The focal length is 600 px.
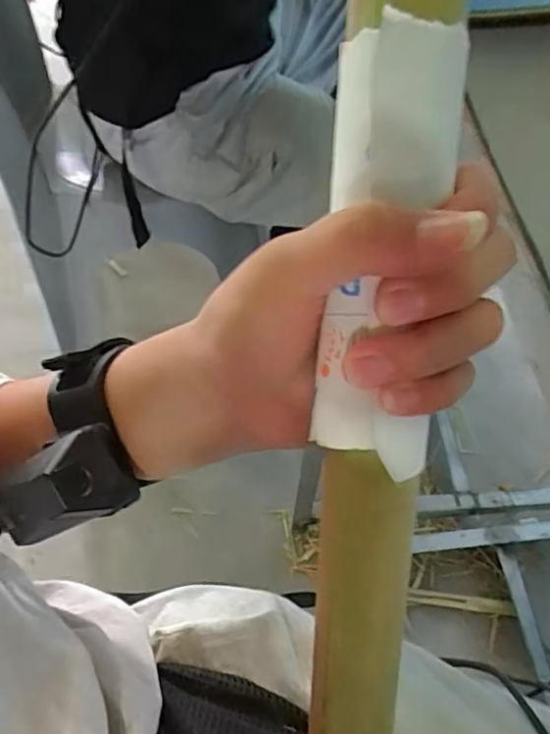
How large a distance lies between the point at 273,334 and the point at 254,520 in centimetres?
87.5

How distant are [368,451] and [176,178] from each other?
70.9 cm

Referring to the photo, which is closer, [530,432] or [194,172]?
[194,172]

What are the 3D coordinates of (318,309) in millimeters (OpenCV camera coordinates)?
(14, -18, 199)

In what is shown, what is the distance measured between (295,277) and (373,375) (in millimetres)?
39

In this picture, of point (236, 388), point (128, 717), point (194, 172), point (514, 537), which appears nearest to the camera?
point (236, 388)

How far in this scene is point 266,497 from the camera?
102.3 cm

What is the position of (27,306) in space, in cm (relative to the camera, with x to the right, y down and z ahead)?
(-55.5, -13.3, 136.7)

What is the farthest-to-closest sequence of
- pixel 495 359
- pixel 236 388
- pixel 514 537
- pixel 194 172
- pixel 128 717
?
pixel 495 359, pixel 514 537, pixel 194 172, pixel 128 717, pixel 236 388

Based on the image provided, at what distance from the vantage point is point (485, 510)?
1009mm

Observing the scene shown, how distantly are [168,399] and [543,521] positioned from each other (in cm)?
93.9

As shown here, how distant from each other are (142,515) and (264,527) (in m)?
0.212

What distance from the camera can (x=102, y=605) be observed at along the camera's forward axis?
0.360 m

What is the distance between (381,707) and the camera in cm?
22.0

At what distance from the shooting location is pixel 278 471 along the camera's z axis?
1008 mm

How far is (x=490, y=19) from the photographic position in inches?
12.88

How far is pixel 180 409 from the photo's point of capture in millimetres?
237

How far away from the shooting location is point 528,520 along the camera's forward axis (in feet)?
3.290

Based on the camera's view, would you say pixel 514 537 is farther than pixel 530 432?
No

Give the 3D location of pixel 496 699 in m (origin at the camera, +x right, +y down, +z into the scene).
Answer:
(0.142, 0.212, 0.370)

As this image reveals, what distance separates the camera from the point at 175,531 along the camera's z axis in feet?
3.405

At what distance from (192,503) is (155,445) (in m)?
0.811

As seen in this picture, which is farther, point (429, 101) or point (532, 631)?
point (532, 631)
